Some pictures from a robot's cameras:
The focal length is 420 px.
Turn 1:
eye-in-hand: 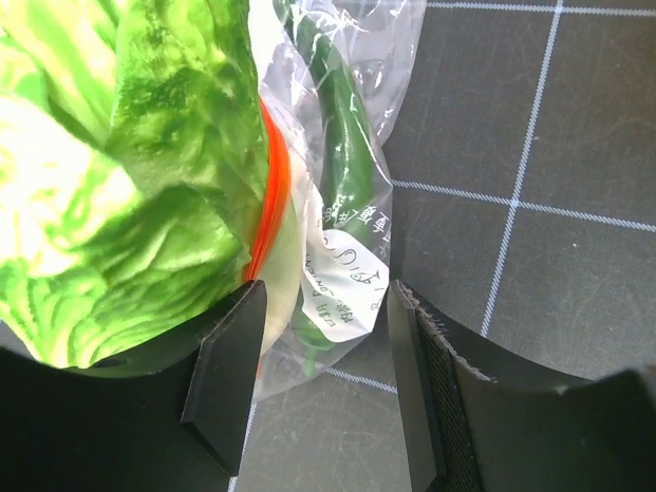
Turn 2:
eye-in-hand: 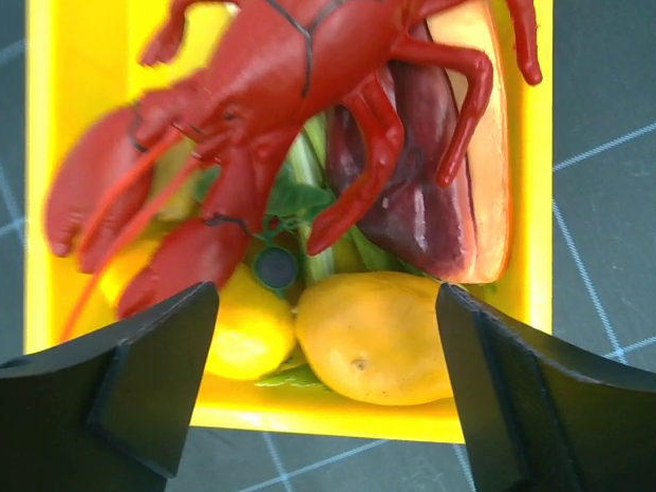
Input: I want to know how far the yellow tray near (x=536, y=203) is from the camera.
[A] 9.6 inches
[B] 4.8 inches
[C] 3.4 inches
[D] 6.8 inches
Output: [D]
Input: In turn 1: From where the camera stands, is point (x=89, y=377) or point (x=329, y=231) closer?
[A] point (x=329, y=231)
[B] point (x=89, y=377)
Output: [B]
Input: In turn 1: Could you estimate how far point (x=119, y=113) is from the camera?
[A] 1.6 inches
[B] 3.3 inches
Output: [B]
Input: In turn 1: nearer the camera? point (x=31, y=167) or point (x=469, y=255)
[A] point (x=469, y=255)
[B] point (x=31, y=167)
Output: [B]
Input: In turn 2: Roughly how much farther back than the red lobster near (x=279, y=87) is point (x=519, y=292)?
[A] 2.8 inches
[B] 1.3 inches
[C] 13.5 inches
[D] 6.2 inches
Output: [B]
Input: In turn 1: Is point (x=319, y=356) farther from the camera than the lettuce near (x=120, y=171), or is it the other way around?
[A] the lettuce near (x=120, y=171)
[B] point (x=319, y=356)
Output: [B]
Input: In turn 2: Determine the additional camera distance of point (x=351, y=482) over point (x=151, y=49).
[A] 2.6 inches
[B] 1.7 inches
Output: [A]
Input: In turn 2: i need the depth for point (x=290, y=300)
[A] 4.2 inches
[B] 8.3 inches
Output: [B]
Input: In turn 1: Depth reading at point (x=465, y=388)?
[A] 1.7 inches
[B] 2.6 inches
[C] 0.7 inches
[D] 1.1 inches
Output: [B]
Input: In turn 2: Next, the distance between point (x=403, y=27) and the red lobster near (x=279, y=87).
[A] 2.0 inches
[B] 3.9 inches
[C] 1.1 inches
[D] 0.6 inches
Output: [A]
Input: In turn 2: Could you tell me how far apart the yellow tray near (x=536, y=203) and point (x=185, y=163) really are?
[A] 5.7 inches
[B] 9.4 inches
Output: [A]
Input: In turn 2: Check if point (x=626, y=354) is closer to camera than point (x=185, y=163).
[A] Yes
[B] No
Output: [B]
